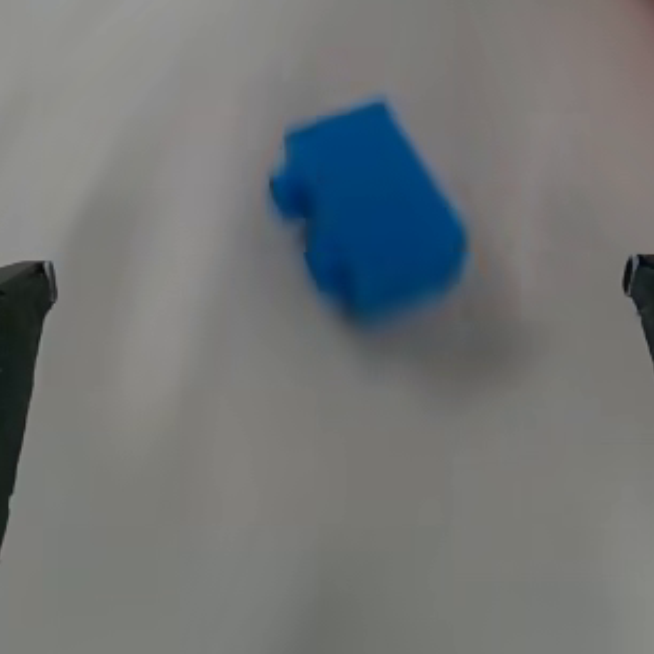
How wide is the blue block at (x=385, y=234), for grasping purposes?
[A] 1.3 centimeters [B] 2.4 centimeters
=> [B] 2.4 centimeters
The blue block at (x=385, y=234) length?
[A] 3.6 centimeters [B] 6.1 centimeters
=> [A] 3.6 centimeters
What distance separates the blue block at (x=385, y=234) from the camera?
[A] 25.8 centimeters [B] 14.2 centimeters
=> [B] 14.2 centimeters
